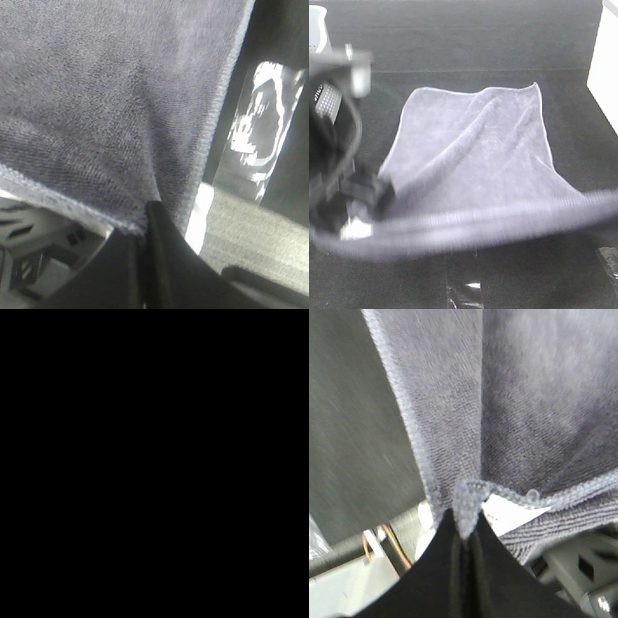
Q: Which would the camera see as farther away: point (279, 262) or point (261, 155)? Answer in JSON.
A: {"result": "point (279, 262)"}
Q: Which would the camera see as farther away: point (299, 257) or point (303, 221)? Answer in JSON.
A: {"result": "point (299, 257)"}
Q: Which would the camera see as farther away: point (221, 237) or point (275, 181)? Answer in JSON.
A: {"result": "point (221, 237)"}
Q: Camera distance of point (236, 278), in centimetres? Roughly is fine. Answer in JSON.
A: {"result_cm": 28}
